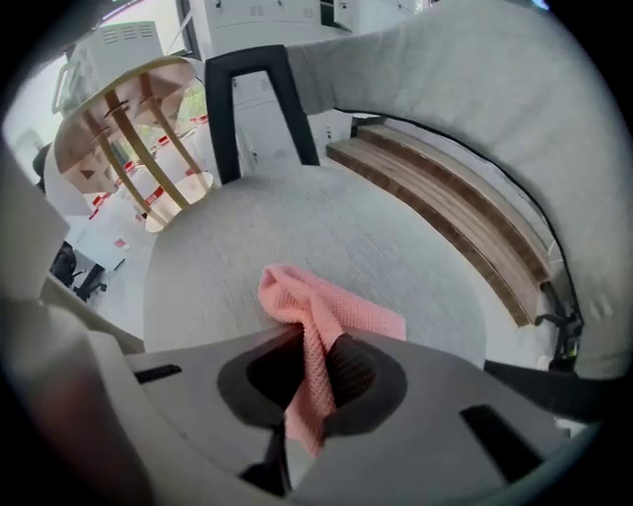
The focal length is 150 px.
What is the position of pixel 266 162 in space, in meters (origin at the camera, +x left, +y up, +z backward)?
(0.323, 0.584, -0.878)

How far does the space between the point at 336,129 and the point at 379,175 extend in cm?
54.0

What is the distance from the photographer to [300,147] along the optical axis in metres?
0.240

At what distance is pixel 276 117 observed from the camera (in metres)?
0.691

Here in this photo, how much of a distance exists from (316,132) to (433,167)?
0.822 meters

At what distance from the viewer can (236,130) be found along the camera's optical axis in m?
0.640

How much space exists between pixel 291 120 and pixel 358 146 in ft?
3.399

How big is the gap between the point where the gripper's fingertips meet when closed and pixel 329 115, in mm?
1250

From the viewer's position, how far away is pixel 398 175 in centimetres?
76.9

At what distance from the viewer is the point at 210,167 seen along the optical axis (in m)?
0.820

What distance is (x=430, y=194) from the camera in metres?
0.682

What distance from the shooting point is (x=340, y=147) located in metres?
0.970

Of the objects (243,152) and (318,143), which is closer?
(243,152)

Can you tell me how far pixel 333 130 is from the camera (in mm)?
948

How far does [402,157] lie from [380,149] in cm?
17.7

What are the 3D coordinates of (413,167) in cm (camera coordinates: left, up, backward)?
(-66.1, 56.1, -82.1)

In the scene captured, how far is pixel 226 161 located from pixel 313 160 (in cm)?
15.4

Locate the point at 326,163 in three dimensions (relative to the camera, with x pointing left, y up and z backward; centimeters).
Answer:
(-8.5, 65.3, -102.2)

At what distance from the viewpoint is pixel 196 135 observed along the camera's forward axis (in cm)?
63.2

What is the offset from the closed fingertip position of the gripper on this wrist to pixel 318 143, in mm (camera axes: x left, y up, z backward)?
(-33, 851, -867)

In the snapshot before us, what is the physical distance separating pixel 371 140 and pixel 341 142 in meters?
0.243

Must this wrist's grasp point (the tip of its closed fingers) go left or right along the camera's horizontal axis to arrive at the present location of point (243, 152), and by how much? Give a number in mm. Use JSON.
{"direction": "left", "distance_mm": 424}
